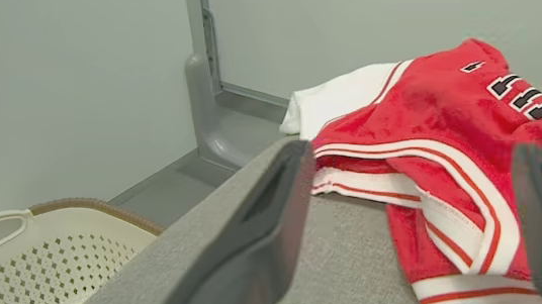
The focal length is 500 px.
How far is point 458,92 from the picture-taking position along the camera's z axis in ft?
1.006

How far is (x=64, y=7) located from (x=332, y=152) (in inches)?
18.34

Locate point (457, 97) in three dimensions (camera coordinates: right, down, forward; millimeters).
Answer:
(119, -35, 302)

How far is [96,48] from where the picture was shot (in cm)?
71.6

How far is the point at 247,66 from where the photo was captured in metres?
1.111

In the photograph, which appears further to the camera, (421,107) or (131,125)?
(131,125)

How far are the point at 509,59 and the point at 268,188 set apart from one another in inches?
30.54

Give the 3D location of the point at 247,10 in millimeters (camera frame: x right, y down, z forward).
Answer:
(-45, -289, 1038)

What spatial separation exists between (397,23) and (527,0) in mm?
231

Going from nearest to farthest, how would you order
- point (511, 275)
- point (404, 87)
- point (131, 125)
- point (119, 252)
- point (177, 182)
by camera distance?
point (511, 275) < point (404, 87) < point (119, 252) < point (131, 125) < point (177, 182)

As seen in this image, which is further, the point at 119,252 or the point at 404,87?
the point at 119,252

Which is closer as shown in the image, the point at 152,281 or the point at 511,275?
the point at 511,275

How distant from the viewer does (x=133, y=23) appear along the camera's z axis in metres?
0.747

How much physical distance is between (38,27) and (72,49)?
0.051 m

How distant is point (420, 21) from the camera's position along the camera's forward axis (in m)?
0.821

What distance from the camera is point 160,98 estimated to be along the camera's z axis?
834 mm

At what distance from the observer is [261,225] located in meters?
0.085

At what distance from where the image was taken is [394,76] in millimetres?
416

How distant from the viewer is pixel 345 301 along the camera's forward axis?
26.2 centimetres

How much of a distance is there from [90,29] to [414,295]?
1.919 ft

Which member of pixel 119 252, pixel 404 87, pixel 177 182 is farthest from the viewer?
pixel 177 182

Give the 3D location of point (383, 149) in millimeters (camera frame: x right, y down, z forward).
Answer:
(75, -1, 327)

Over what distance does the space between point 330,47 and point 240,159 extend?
276 millimetres
